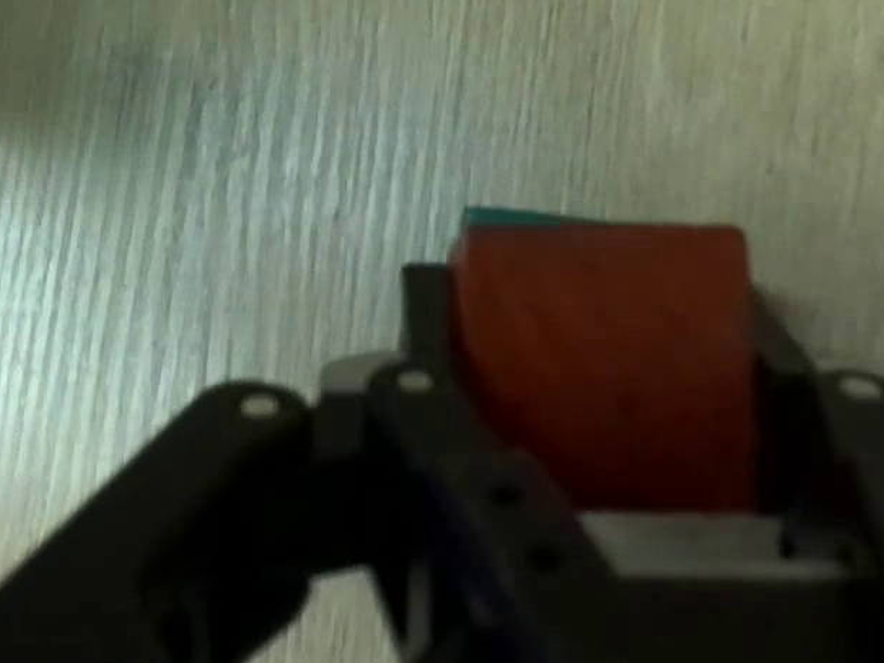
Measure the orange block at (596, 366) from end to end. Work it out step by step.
Physical span: about 3.9 cm
Edges: (465, 366), (753, 366)
Span in pixels = 753 - 465 = 288 px
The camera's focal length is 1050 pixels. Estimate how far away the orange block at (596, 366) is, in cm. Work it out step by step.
Depth = focal length * physical span / span in pixels = 1050 * 3.9 / 288 = 14.2 cm
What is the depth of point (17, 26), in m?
0.273
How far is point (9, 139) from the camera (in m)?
0.270
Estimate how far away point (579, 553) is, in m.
0.089
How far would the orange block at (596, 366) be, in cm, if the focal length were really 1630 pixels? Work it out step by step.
Depth = focal length * physical span / span in pixels = 1630 * 3.9 / 288 = 22.1 cm
